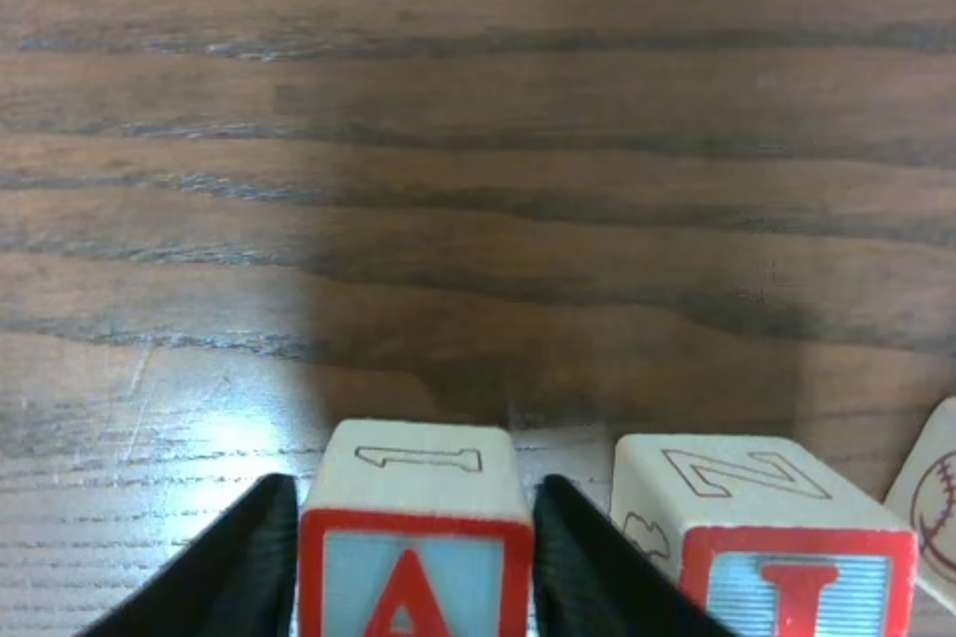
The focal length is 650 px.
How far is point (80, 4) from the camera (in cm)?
10.4
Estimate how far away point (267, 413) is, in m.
0.112
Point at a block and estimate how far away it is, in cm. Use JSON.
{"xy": [415, 528], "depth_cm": 7.9}
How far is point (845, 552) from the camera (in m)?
0.080
